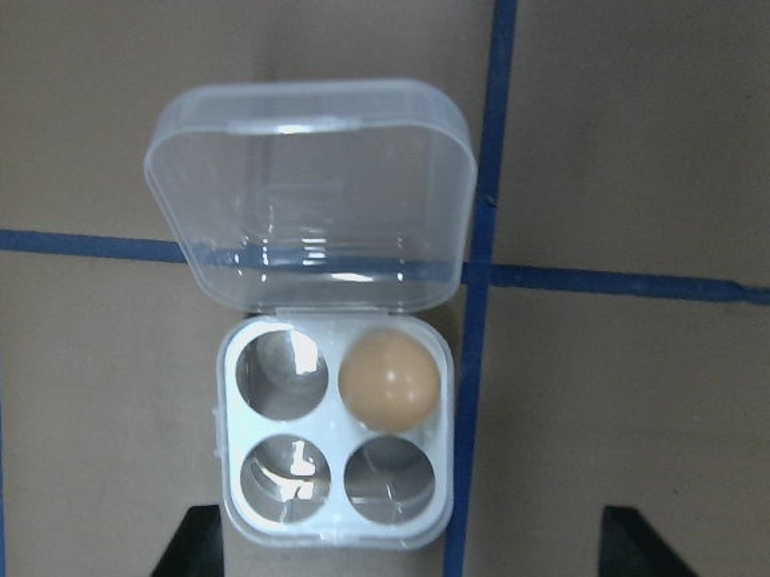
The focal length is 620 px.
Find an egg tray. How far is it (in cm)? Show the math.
Location: (311, 477)
Edge pixels: (218, 430), (451, 430)
Span in the image = 451 − 218 = 233 px
True span ≈ 10.2 cm
Depth = focal length × true span ÷ span in the image = 620 × 10.2 ÷ 233 = 27.1 cm
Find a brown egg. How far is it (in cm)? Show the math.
Location: (389, 373)
Edge pixels: (354, 346), (426, 419)
Span in the image = √((426 − 354)² + (419 − 346)²) = 103 px
True span ≈ 4.0 cm
Depth = focal length × true span ÷ span in the image = 620 × 4.0 ÷ 103 = 24.1 cm
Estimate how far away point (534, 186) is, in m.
0.277
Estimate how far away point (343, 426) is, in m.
0.269
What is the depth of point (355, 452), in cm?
29.2
